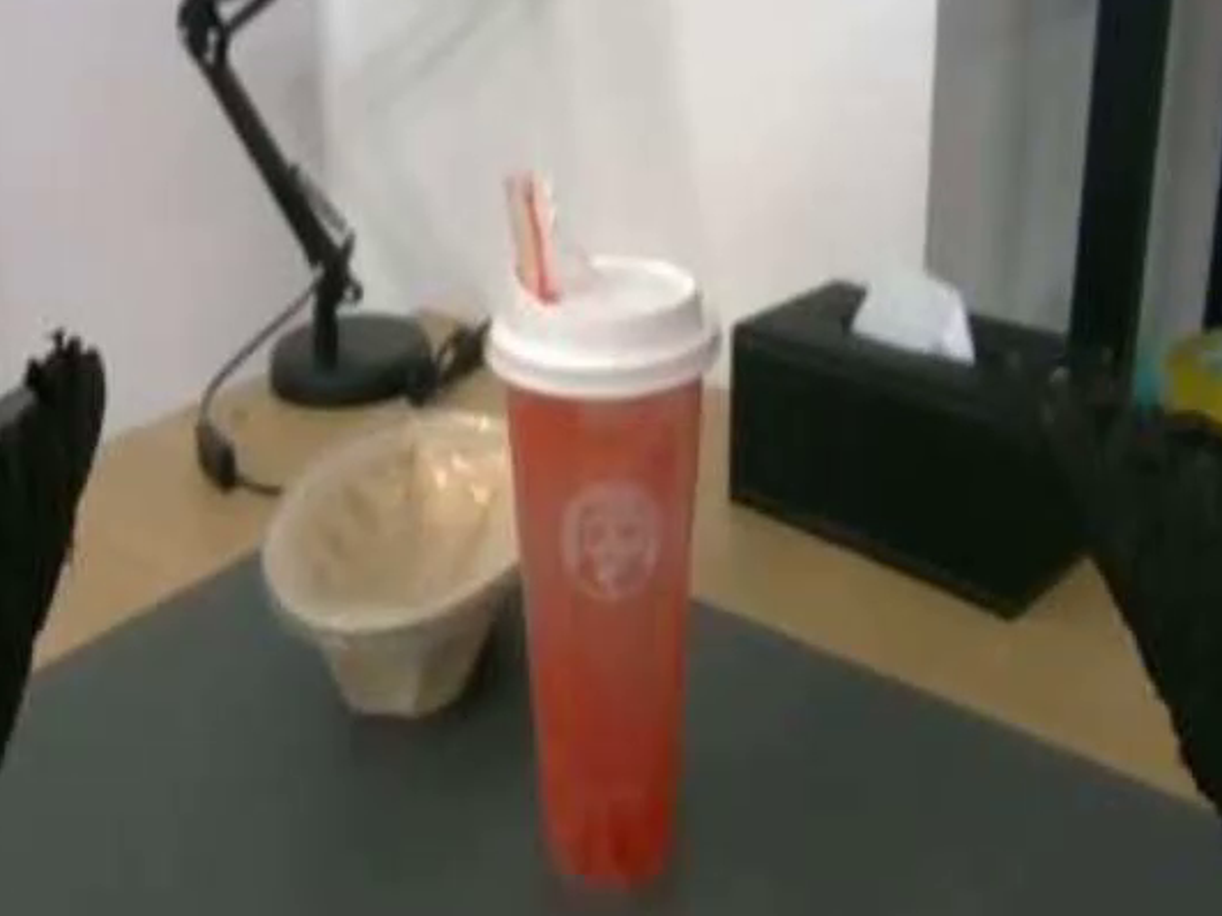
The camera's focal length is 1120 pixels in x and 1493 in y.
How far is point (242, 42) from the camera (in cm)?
122.3
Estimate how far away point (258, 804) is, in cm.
52.0
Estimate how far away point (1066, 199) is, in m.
0.967
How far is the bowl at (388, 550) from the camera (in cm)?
59.9
